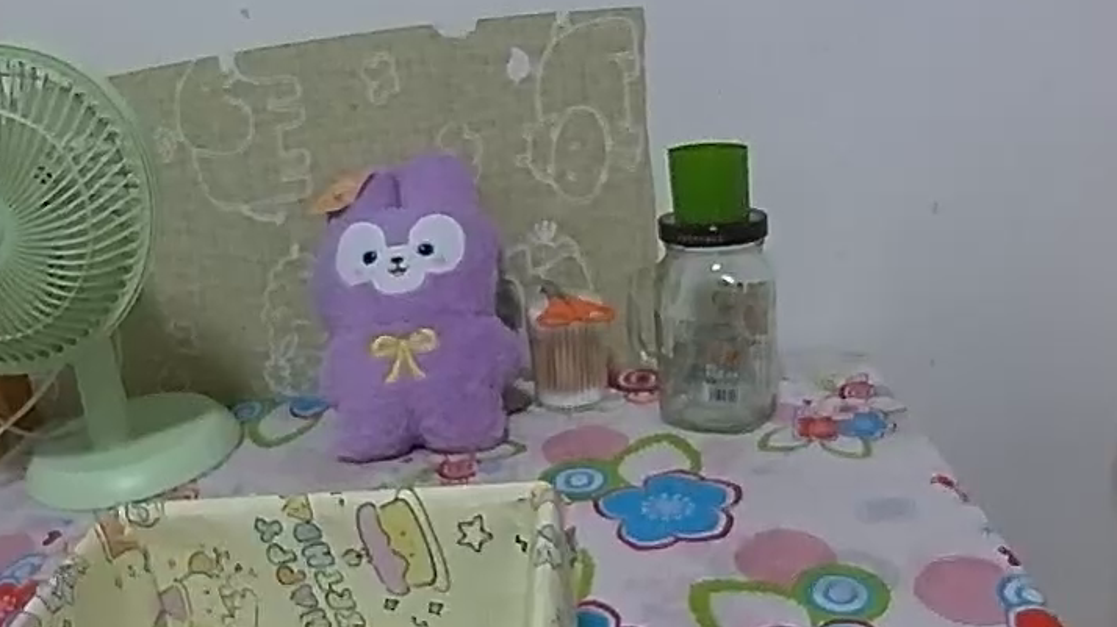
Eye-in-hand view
Question: To move the view from the purple plush bunny at (418, 361) over to the green desk fan at (2, 191), should the camera pan left or right?
Answer: left

Question: Sweeping a ruler's edge bottom-to-top across the picture, which object does it meet first, the purple plush bunny at (418, 361) or the green desk fan at (2, 191)?
Answer: the purple plush bunny

Question: If the image were rotated by two quarter turns, would the green desk fan at (2, 191) sit on the right or left?
Answer: right

Question: If the photo were rotated 90 degrees clockwise, which would be further left: the purple plush bunny at (418, 361) or the green desk fan at (2, 191)?
Answer: the purple plush bunny

